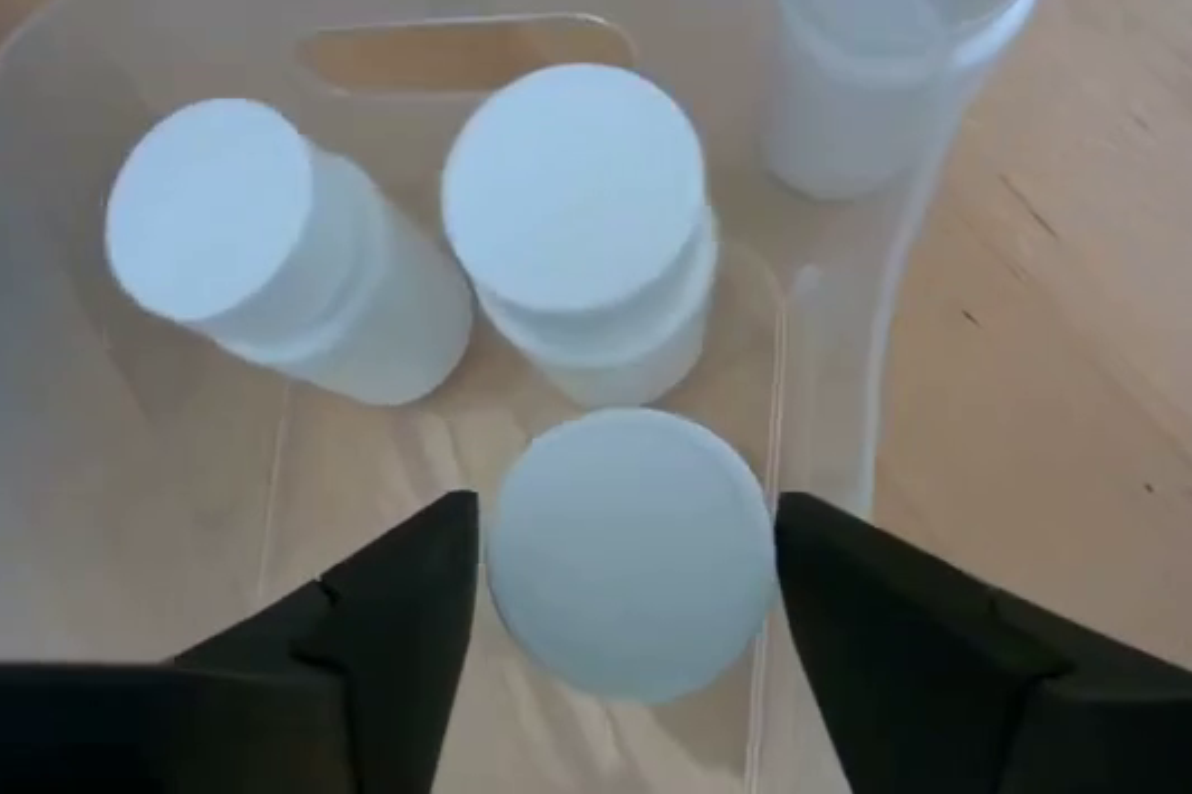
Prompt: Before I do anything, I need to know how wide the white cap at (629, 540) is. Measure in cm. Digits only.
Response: 3.4

